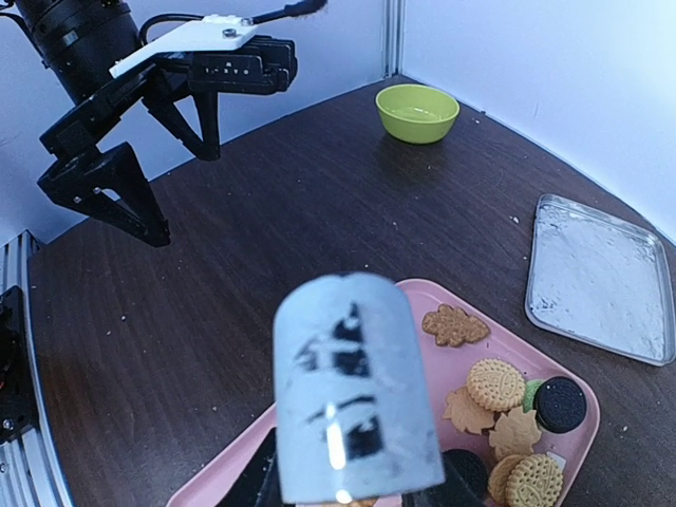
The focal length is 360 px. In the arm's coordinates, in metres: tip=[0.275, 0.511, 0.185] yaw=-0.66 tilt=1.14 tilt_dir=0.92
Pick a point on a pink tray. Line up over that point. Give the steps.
Pink tray: pixel (447, 364)
Where the gripper would land: (349, 442)
Offset right in the picture ~ 0.076 m
Offset up in the picture ~ 0.091 m
Picture right, in the arm's axes = (cos(yaw), sin(yaw)) = (cos(-0.66), sin(-0.66)) = (0.790, -0.613)
Picture up, in the arm's axes = (-sin(yaw), cos(yaw)) = (0.613, 0.790)
Move = offset right * picture right + offset up * picture up = 0.076 * (0.790, -0.613) + 0.091 * (0.613, 0.790) = (0.116, 0.025) m
New position = tip + move = (0.275, 0.511) + (0.116, 0.025) = (0.391, 0.536) m
Length of the move = sqrt(0.116**2 + 0.025**2) = 0.119 m
Lined up to begin with (within 0.02 m)? 0.119 >= 0.02, so no
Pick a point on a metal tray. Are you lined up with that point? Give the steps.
Metal tray: pixel (599, 282)
Where the gripper would land: (349, 442)
Offset right in the picture ~ 0.265 m
Offset up in the picture ~ 0.160 m
Picture right, in the arm's axes = (cos(yaw), sin(yaw)) = (cos(-0.66), sin(-0.66)) = (0.790, -0.613)
Picture up, in the arm's axes = (-sin(yaw), cos(yaw)) = (0.613, 0.790)
Move = offset right * picture right + offset up * picture up = 0.265 * (0.790, -0.613) + 0.160 * (0.613, 0.790) = (0.307, -0.036) m
New position = tip + move = (0.275, 0.511) + (0.307, -0.036) = (0.582, 0.475) m
Length of the move = sqrt(0.307**2 + (-0.036)**2) = 0.309 m
Lined up (within 0.02 m)? 0.309 >= 0.02, so no
